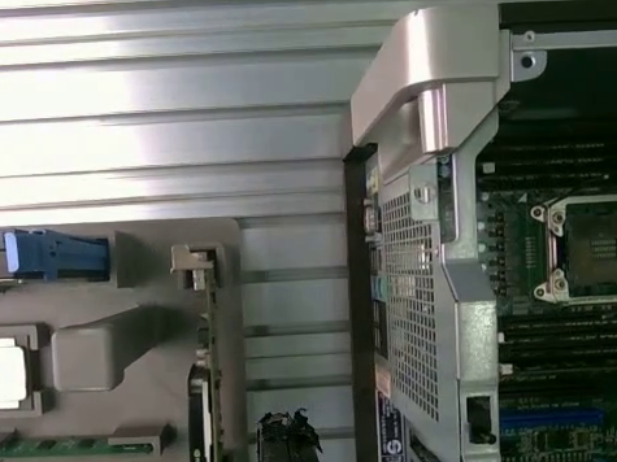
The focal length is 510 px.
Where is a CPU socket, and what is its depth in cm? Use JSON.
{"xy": [605, 239], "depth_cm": 35.4}
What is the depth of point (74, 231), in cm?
36.3
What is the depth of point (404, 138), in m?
0.31
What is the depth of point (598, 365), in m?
0.36
